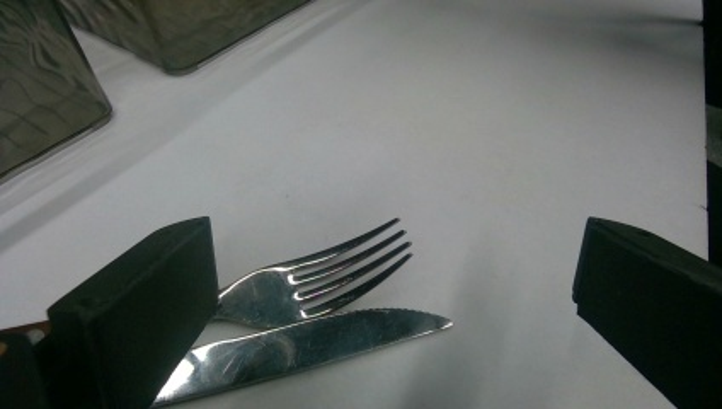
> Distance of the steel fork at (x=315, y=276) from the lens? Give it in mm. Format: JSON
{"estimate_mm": 137}
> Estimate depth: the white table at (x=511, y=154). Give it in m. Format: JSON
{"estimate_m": 0.189}
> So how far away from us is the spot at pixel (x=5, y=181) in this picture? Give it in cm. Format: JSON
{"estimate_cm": 15.0}
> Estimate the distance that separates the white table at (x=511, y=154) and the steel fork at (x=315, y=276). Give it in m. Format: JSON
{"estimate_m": 0.120}
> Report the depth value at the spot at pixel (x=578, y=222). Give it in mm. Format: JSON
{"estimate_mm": 166}
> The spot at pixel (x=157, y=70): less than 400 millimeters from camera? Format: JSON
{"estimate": true}
